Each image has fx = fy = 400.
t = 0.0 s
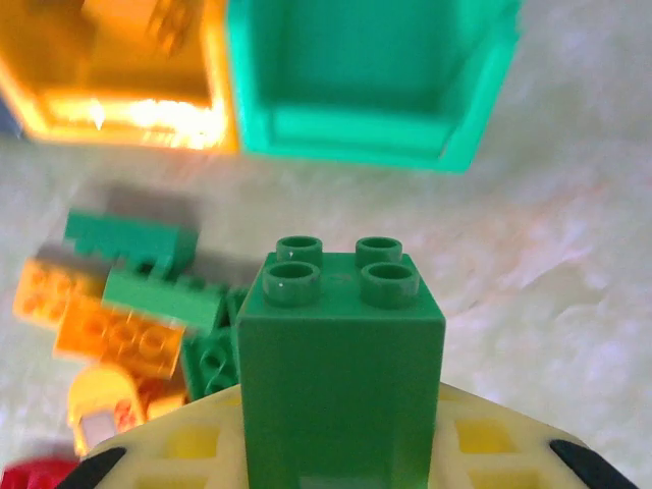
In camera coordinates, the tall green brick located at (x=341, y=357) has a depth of 65 millimeters.
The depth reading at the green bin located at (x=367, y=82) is 239 millimeters.
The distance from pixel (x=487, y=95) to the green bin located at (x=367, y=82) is 85 millimeters.
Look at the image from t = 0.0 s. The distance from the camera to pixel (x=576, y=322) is 231 millimeters.
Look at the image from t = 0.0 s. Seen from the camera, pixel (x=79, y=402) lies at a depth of 212 millimeters.
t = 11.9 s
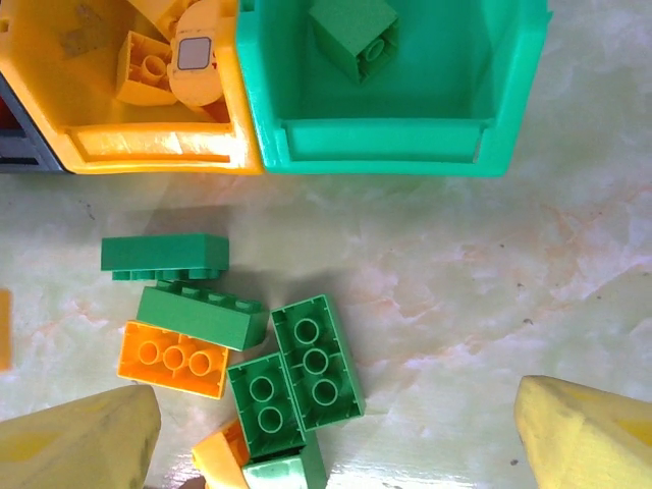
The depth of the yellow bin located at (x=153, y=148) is 213 millimeters.
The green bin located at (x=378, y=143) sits 190 millimeters from the camera.
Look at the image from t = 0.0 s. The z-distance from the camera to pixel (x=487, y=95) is 176 millimeters.
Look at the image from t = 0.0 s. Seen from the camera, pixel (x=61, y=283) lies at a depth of 225 millimeters.
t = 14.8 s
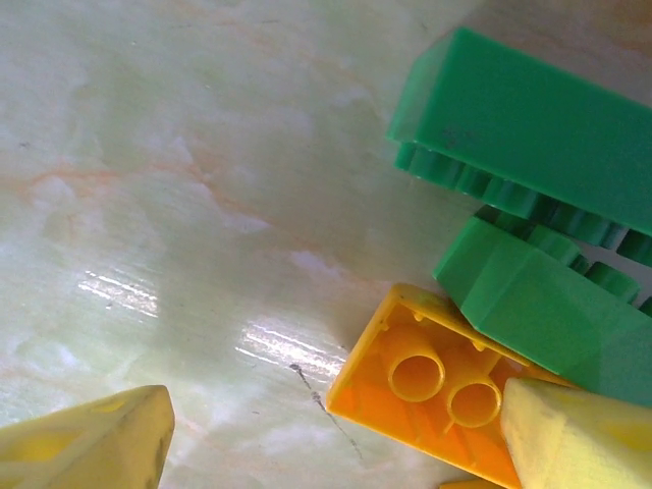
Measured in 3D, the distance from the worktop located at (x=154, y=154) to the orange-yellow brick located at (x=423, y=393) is 84 millimeters.
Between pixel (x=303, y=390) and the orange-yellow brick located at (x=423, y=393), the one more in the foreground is the orange-yellow brick located at (x=423, y=393).
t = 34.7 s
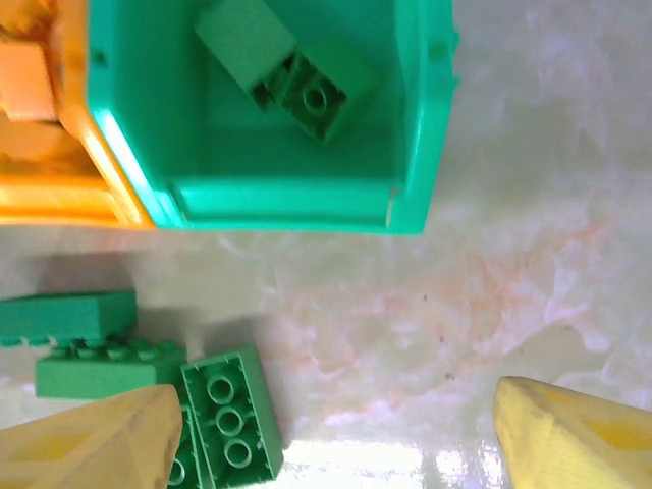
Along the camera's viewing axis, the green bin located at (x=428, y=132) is 130 millimeters out.
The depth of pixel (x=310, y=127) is 190 millimeters.
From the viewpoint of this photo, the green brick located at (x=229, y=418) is 196 millimeters away.
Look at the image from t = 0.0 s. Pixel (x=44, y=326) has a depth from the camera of 247 millimeters.
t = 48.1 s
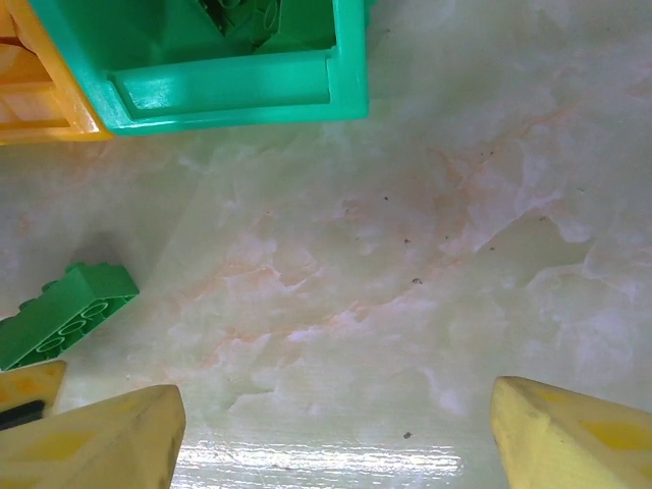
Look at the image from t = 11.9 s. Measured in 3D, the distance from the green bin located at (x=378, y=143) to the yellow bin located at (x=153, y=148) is 121 millimeters.
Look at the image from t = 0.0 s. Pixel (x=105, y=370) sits 212 millimeters from the camera.
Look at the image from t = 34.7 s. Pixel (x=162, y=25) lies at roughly 162 millimeters from the camera.
